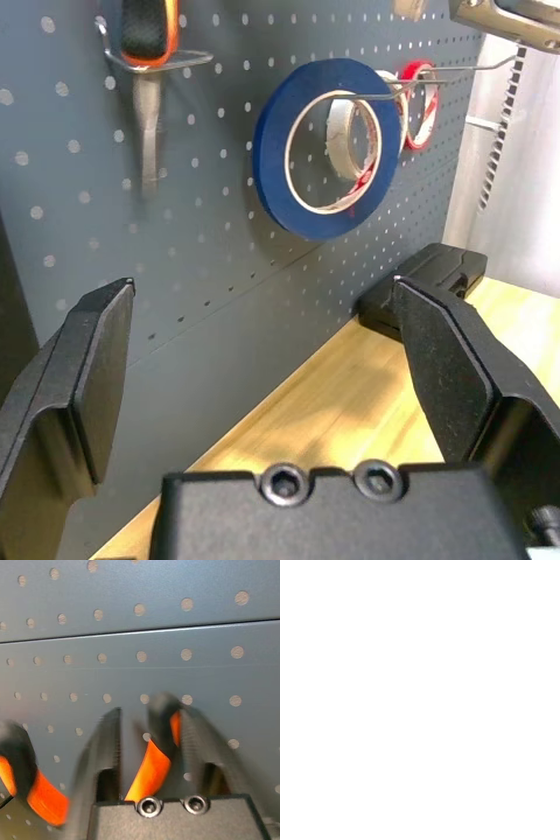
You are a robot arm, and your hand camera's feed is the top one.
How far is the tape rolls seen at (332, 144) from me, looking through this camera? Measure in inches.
15.1 in

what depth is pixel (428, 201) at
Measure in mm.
668 mm

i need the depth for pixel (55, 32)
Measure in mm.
180 mm

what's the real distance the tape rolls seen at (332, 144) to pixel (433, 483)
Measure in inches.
13.8 in

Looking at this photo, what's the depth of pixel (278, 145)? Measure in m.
0.305 m

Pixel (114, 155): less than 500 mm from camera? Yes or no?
yes

